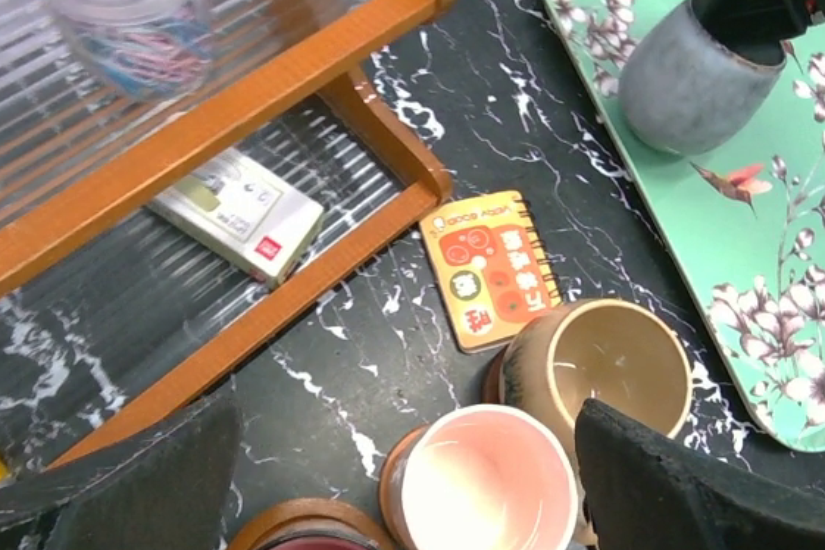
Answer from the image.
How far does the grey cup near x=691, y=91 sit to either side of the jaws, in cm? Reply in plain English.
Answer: The arm's lateral step to align the jaws with the grey cup near x=691, y=91 is 18.8 centimetres to the right.
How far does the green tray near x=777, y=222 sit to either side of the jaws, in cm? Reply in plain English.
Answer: The arm's lateral step to align the jaws with the green tray near x=777, y=222 is 29.4 centimetres to the right.
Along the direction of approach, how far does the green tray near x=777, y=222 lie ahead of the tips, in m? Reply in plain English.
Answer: The forward offset of the green tray near x=777, y=222 from the gripper's fingertips along the gripper's pointing direction is 0.288 metres.
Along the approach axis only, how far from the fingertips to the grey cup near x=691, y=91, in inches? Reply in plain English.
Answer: Along where the gripper points, the separation between its tips and the grey cup near x=691, y=91 is 11.5 inches.
